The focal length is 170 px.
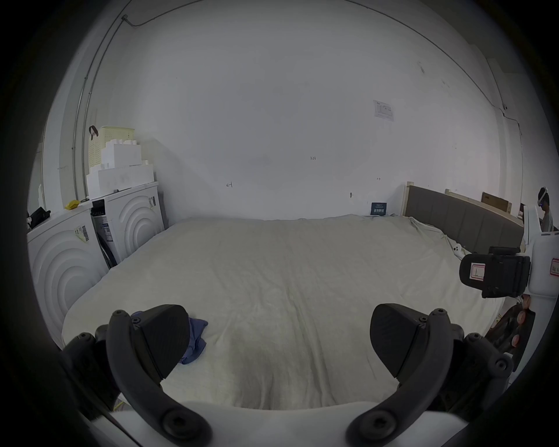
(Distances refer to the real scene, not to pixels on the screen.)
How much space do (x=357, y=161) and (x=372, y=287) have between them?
1068 mm

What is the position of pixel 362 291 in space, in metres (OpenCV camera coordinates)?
(0.280, 0.231, 0.489)

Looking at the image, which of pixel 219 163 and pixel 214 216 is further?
pixel 214 216

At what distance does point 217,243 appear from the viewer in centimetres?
82.0

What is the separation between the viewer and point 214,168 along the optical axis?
1.176m

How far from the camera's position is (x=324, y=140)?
1148 mm

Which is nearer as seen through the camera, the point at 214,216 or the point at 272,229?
the point at 272,229

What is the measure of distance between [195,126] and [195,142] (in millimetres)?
137

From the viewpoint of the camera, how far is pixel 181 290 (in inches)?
18.74

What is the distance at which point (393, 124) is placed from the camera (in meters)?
1.093

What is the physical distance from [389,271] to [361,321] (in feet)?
1.031

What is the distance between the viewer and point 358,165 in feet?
4.004

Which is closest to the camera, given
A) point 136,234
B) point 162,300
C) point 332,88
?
point 162,300

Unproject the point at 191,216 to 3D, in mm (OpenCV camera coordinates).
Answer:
(-758, -68, 1288)

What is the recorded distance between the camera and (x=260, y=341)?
33.5cm

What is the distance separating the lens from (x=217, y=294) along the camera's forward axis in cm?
48.1

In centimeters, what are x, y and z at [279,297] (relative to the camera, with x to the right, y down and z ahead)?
(-0.3, 22.9, 48.1)

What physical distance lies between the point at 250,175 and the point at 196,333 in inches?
43.36

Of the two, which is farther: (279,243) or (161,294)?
(279,243)

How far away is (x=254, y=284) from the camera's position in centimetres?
54.1

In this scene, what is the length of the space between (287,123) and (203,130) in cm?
65.7

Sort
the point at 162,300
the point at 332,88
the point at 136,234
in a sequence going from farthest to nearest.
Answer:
the point at 332,88, the point at 136,234, the point at 162,300

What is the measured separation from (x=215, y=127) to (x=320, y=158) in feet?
2.809
